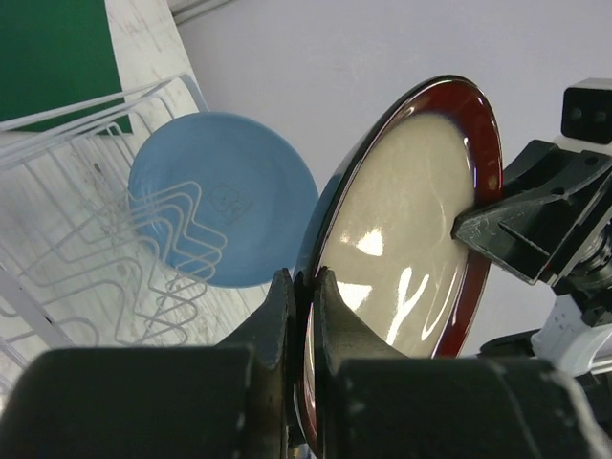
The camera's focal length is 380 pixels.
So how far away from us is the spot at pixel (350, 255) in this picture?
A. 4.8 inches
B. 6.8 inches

B

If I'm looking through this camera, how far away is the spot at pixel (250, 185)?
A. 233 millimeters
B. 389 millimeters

B

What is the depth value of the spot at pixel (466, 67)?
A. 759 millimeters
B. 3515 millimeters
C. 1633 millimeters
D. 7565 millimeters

A

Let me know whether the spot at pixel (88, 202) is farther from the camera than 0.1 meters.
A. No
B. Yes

B

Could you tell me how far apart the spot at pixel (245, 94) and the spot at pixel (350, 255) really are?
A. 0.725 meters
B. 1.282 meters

A

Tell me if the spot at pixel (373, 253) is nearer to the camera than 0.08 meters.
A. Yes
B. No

B

